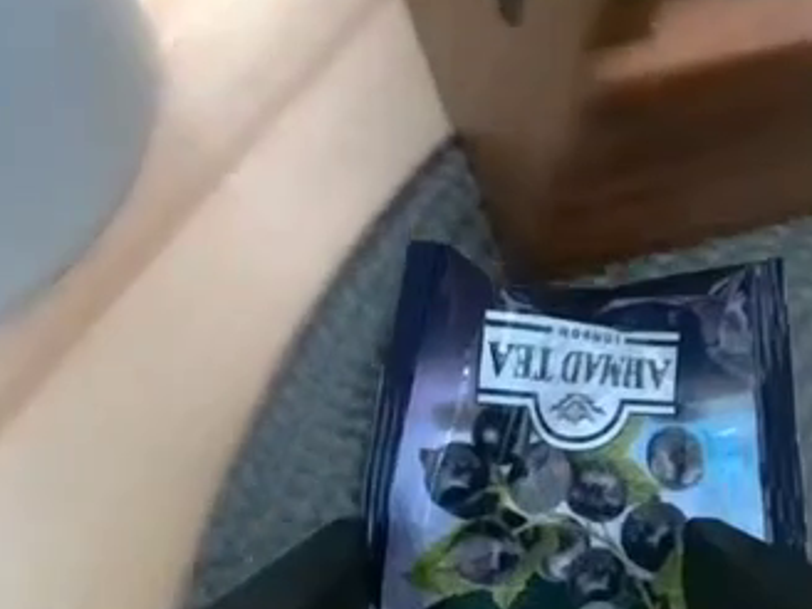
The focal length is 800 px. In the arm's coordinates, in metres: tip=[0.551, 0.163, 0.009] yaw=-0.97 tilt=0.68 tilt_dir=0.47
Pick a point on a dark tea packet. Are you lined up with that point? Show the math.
Dark tea packet: at (580, 526)
Where the gripper would land, going straight down: (531, 560)
Gap right in the picture ≈ 0.006 m
Gap up in the picture ≈ 0.004 m
Picture right, in the arm's axes = (cos(yaw), sin(yaw)) = (cos(-0.97), sin(-0.97)) = (0.565, -0.825)
Picture up, in the arm's axes = (-sin(yaw), cos(yaw)) = (0.825, 0.565)
Move = gap right × picture right + gap up × picture up = 0.006 × (0.565, -0.825) + 0.004 × (0.825, 0.565) = (0.007, -0.003) m
Target = tip + move = (0.551, 0.163) + (0.007, -0.003) = (0.558, 0.160) m
Distance to move = √(0.007² + (-0.003)²) = 0.008 m
Lined up (within 0.02 m)? 0.008 < 0.02, so yes
